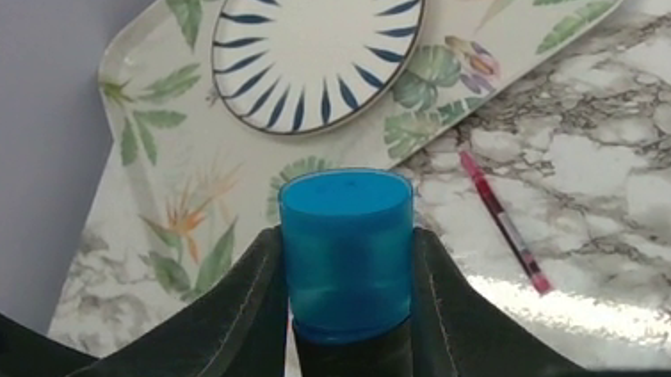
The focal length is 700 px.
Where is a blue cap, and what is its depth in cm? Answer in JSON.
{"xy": [346, 217], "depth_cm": 12.9}
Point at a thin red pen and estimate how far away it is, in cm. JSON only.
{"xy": [472, 168], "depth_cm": 49.9}
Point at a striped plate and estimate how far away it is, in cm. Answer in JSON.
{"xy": [323, 16], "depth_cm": 58.9}
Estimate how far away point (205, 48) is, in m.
0.654
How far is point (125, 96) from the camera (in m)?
0.684
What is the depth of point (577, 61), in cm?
49.4
